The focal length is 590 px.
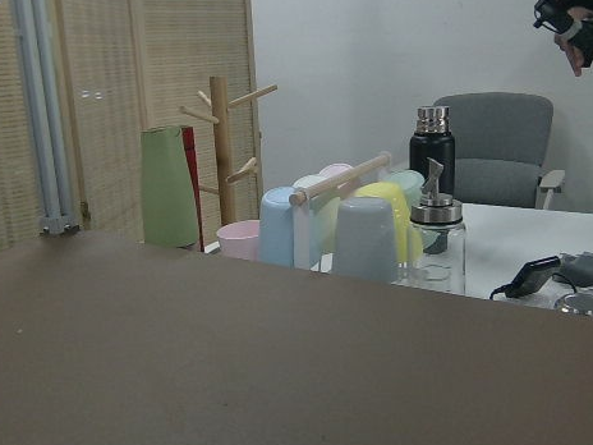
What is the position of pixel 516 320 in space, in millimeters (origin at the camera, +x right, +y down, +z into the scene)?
(176, 78, 475)

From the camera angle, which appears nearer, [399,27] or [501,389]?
[501,389]

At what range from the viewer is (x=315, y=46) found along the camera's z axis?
2606 millimetres

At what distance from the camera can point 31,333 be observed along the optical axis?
19.93 inches

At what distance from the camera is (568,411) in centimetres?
35.7

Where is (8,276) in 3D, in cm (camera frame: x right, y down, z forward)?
(-30.5, 5.7, 63.8)

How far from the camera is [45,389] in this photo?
16.47 inches

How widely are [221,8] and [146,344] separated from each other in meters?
1.515

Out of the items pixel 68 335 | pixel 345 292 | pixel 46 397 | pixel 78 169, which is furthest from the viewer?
pixel 78 169

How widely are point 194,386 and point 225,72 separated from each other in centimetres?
155.3

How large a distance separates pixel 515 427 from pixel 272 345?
0.185 m

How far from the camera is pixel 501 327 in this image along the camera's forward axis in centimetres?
46.3

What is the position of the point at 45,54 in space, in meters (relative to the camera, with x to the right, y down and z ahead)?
(-0.305, -0.205, 0.723)

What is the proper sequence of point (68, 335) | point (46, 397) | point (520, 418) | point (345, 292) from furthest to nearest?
1. point (345, 292)
2. point (68, 335)
3. point (46, 397)
4. point (520, 418)

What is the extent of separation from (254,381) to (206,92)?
1498 millimetres

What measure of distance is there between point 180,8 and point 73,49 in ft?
1.501

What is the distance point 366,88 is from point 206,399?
2284 mm

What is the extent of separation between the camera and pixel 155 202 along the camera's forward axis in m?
0.749

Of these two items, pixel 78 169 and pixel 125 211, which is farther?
pixel 125 211

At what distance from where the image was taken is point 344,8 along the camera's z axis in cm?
249.1

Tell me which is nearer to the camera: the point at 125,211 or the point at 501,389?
the point at 501,389

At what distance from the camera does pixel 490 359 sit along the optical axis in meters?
0.420

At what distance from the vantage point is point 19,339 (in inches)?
19.46
